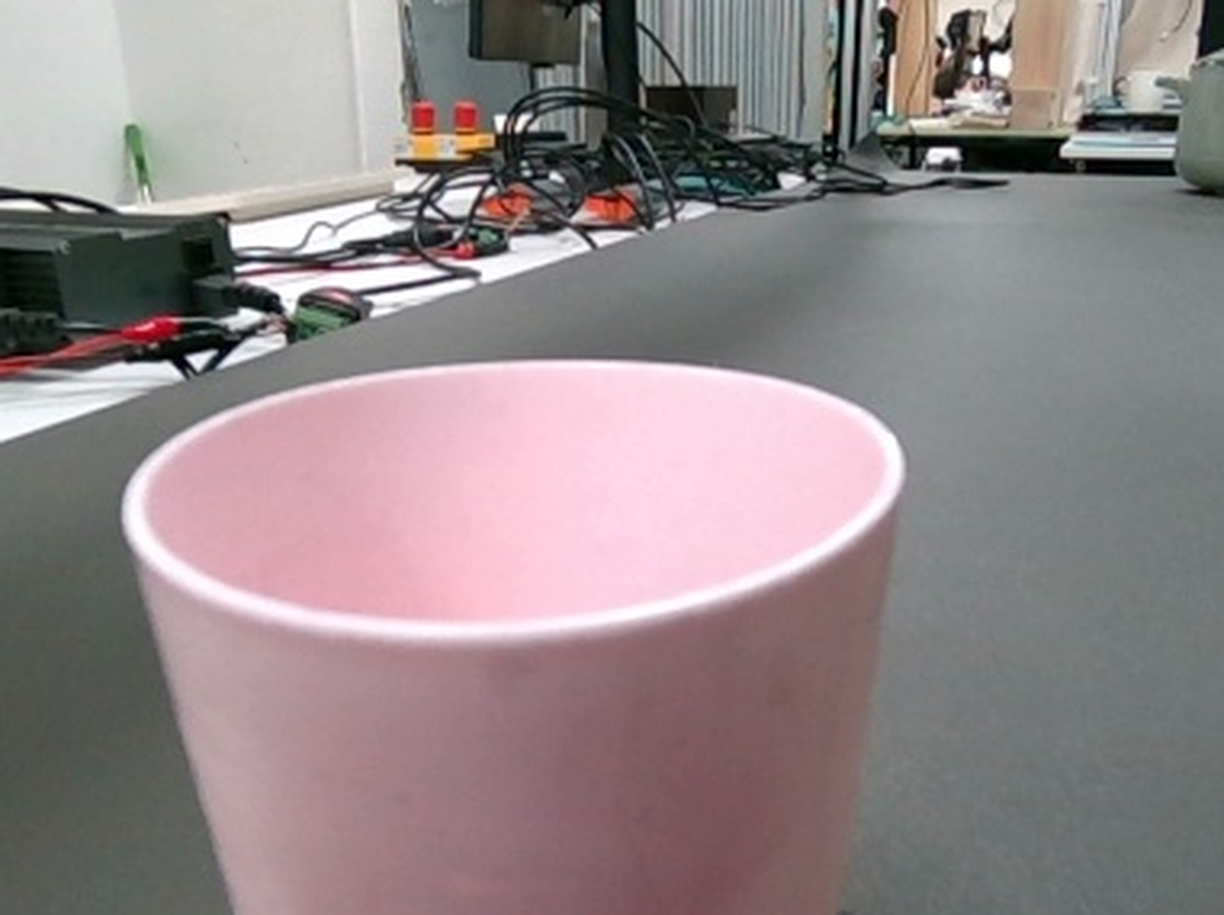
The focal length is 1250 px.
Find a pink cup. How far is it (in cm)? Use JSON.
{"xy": [518, 637], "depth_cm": 8.6}
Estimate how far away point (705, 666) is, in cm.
9.1
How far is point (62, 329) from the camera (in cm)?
56.5
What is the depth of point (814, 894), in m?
0.11
